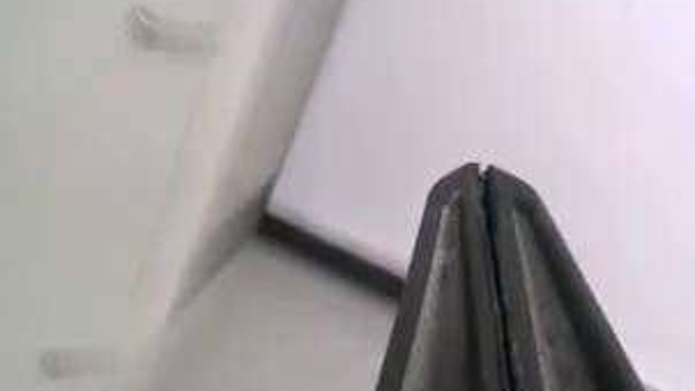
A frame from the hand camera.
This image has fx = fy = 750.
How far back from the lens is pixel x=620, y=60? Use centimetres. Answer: Pixel x=620, y=60 sits about 82.1 centimetres away.
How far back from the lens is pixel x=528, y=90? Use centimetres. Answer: Pixel x=528, y=90 sits about 85.2 centimetres away.
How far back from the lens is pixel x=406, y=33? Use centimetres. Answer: Pixel x=406, y=33 sits about 85.8 centimetres away.
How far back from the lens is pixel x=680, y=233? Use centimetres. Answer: Pixel x=680, y=233 sits about 86.9 centimetres away.
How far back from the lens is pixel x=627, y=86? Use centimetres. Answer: Pixel x=627, y=86 sits about 82.7 centimetres away.
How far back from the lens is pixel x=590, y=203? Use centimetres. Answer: Pixel x=590, y=203 sits about 87.7 centimetres away.
